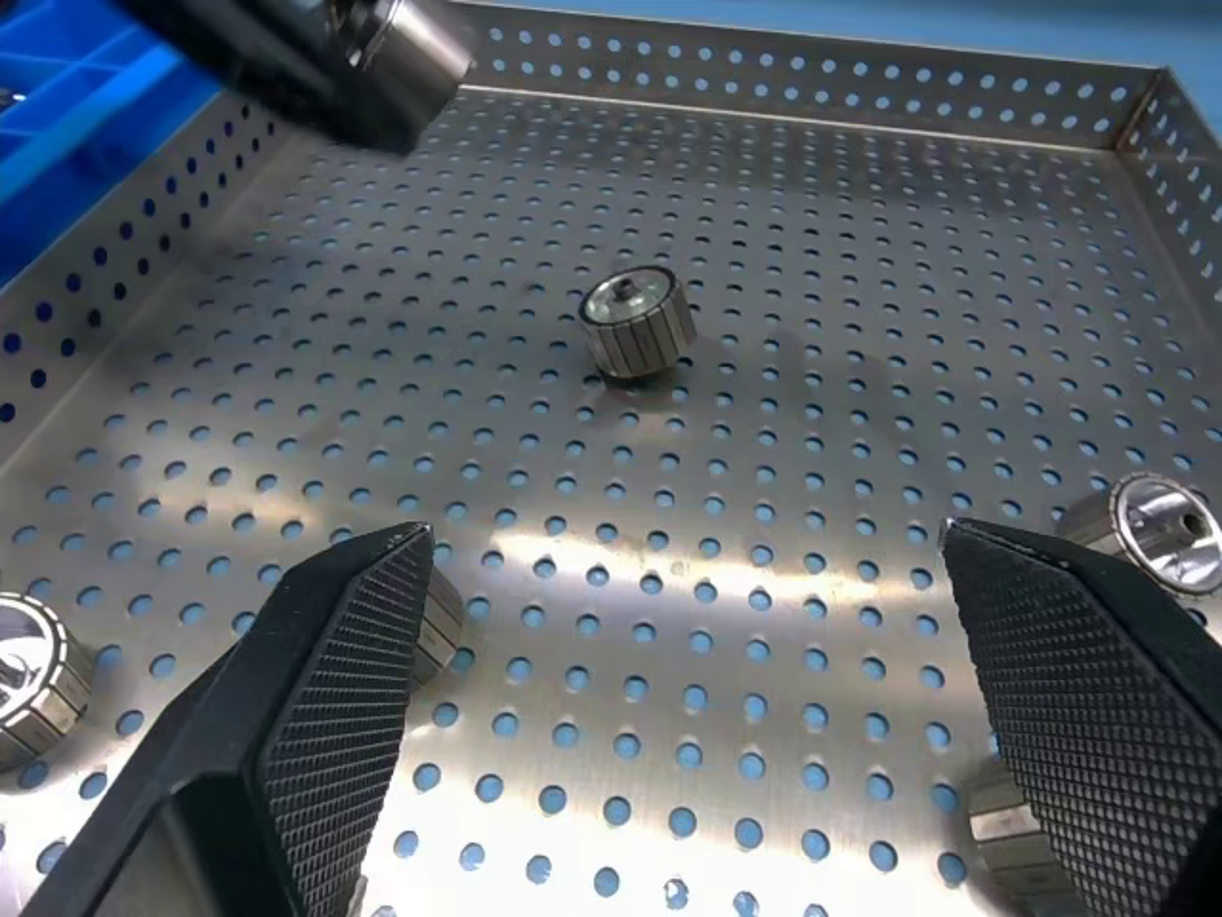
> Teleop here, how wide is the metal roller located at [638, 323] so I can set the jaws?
About 0.036m
